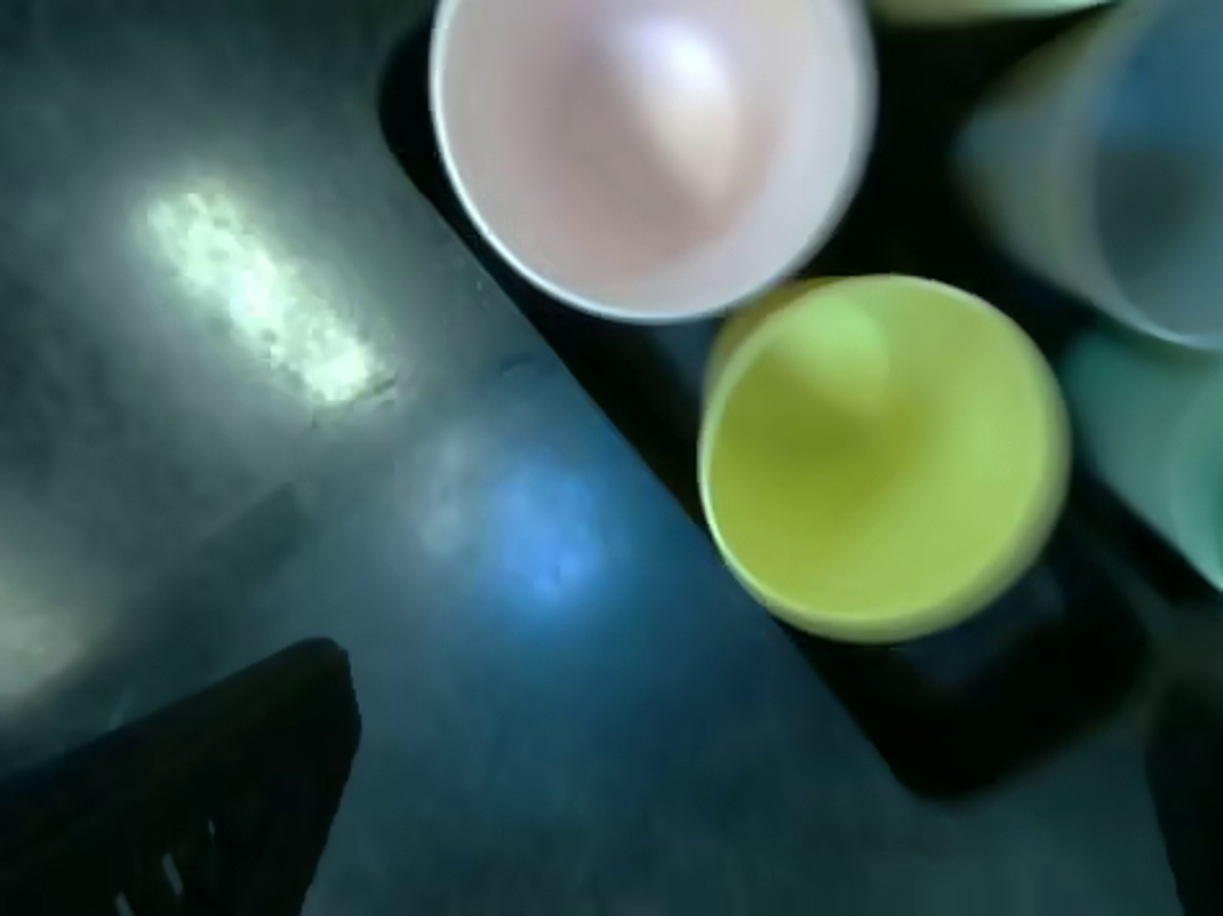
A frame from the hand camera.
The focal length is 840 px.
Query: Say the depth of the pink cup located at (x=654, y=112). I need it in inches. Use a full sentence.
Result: The depth of the pink cup located at (x=654, y=112) is 8.9 in.
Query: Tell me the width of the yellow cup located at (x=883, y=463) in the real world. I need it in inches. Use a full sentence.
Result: To grasp the yellow cup located at (x=883, y=463), the gripper must open about 2.9 in.
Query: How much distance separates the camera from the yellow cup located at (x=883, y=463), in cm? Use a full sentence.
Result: Measured from the camera, the yellow cup located at (x=883, y=463) is 18.8 cm away.
